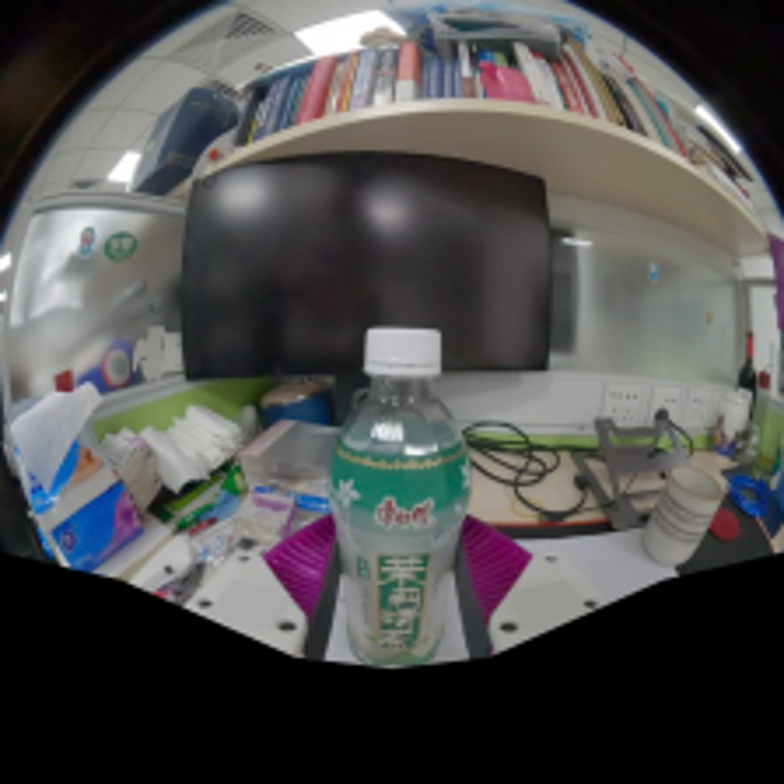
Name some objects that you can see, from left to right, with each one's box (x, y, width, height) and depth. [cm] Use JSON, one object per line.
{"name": "black monitor", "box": [182, 154, 371, 224], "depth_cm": 36.5}
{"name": "white power socket", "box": [602, 385, 42, 42], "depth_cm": 43.5}

